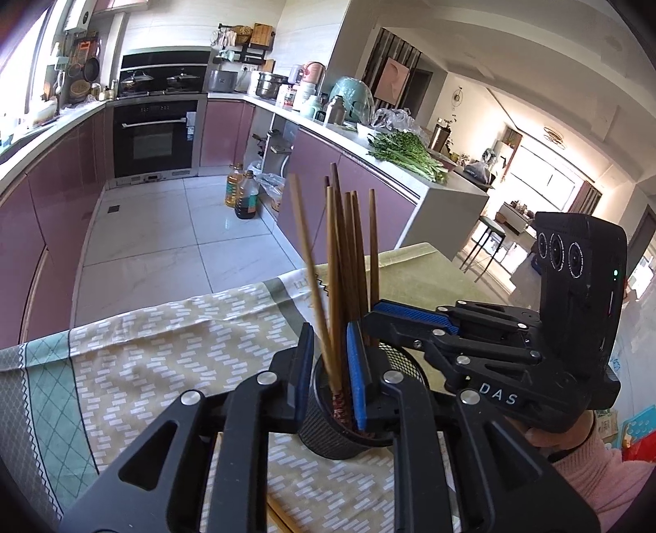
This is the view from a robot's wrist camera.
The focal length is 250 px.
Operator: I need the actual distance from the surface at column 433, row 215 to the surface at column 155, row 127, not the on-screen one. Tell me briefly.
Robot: approx 2.09m
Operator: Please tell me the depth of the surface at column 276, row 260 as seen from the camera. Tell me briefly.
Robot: Close to 1.48m.
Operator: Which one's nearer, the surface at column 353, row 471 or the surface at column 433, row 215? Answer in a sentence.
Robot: I'd say the surface at column 353, row 471.
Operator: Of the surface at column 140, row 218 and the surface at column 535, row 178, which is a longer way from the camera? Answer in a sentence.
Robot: That's the surface at column 535, row 178.
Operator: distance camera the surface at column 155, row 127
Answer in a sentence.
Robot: I'd estimate 1.44m.
